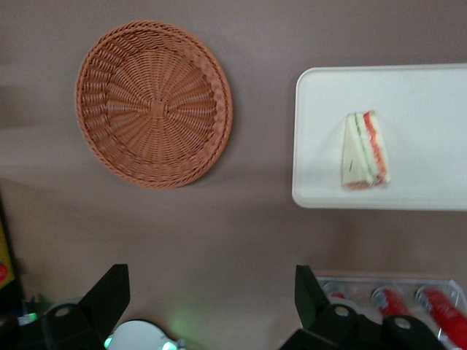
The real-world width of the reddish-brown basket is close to 287 mm.
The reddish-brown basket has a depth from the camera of 535 mm.
